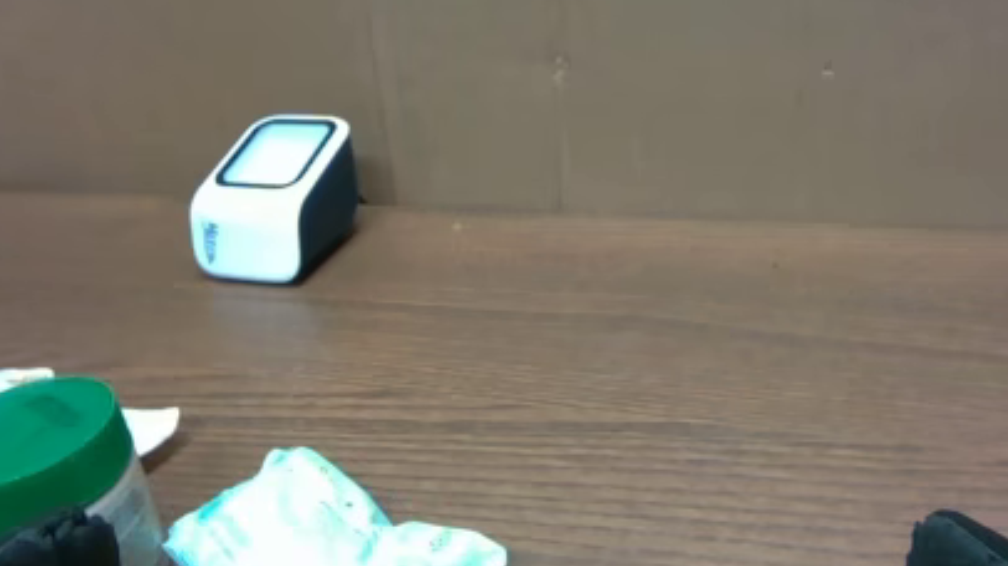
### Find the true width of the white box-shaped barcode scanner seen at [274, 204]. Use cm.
12.0 cm or so.

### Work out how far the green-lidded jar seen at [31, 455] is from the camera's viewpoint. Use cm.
Maybe 27.9 cm.

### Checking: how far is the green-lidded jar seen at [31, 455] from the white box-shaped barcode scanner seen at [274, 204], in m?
About 0.293 m.

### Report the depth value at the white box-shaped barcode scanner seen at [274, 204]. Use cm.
Depth: 55.3 cm.

